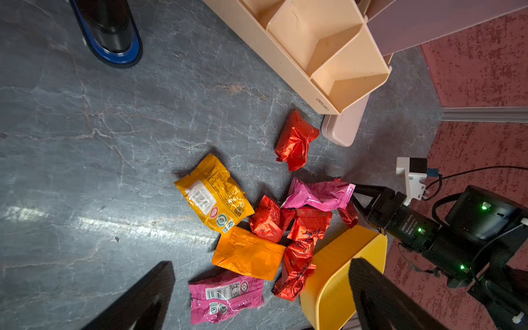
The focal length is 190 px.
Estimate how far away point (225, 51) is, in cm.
22.4
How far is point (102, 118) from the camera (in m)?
0.177
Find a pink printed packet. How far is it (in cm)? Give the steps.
Position in the image: (230, 292)
Edges: (190, 308), (263, 281)
Apparent size = sqrt((263 - 190)^2 + (308 - 281)^2) = 78 px
Real size ≈ 11.1 cm
Distance = focal length * real size / apparent size = 190 * 11.1 / 78 = 27.0 cm
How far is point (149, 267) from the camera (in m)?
0.227
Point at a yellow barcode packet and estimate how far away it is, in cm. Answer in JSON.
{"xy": [211, 191], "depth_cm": 21.6}
